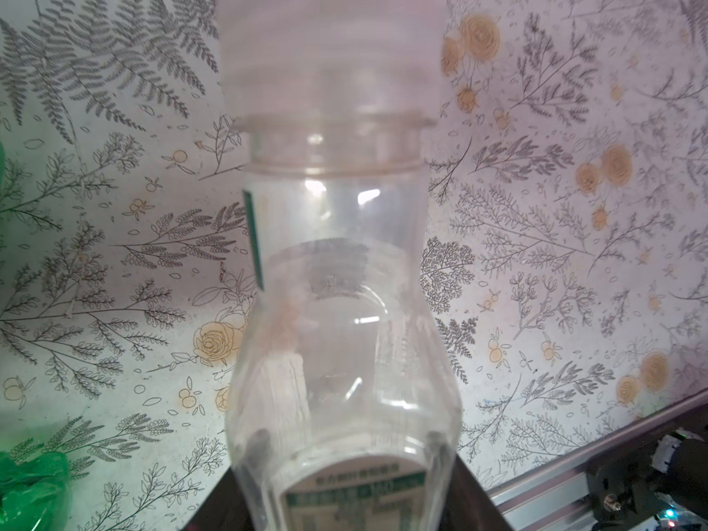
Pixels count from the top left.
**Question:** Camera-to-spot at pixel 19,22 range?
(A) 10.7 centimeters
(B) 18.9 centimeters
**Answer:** (B)

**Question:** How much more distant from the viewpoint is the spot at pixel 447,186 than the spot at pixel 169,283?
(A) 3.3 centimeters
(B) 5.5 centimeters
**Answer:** (B)

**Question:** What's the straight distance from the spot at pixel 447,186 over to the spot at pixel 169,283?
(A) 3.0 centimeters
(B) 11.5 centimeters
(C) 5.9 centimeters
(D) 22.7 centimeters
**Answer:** (D)

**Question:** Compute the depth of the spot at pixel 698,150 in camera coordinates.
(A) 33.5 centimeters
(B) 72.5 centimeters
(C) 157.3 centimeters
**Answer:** (A)

